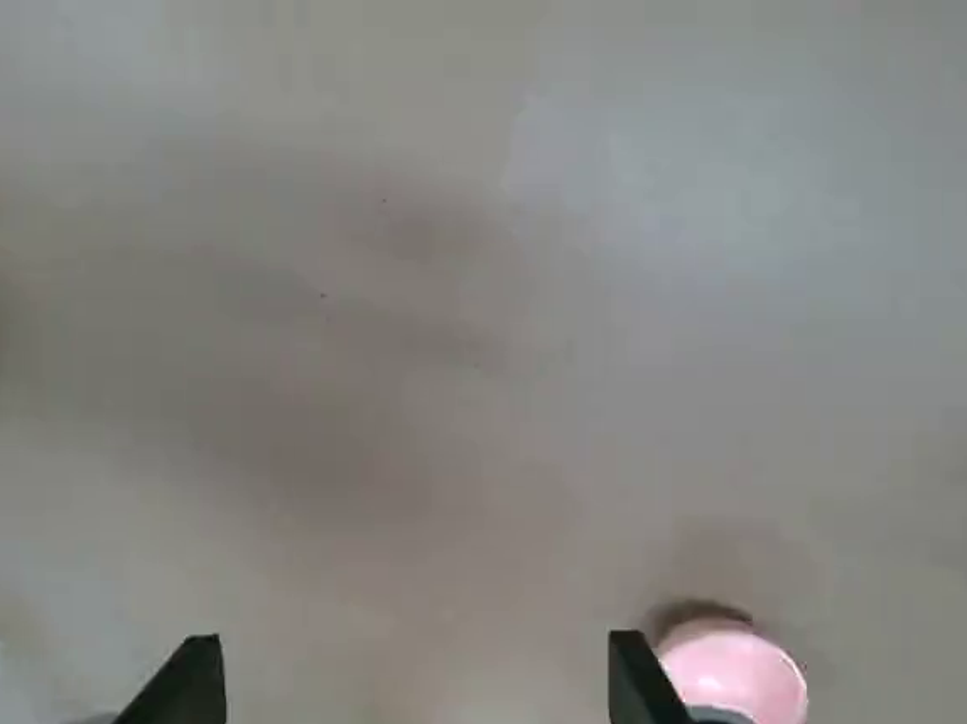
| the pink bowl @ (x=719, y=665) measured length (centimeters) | 11.8 |
